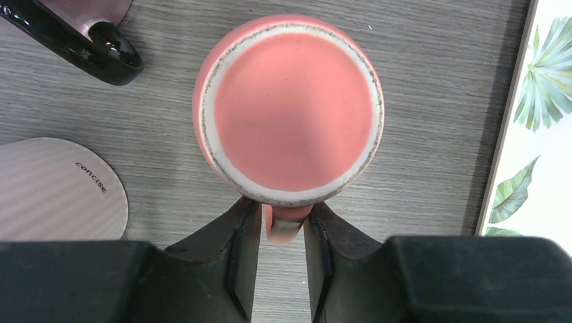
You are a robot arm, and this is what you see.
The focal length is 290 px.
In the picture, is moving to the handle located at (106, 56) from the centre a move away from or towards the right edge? away from
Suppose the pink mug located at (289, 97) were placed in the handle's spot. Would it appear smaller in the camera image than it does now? yes
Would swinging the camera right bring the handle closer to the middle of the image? no
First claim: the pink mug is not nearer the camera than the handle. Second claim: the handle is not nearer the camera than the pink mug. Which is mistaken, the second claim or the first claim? the first claim
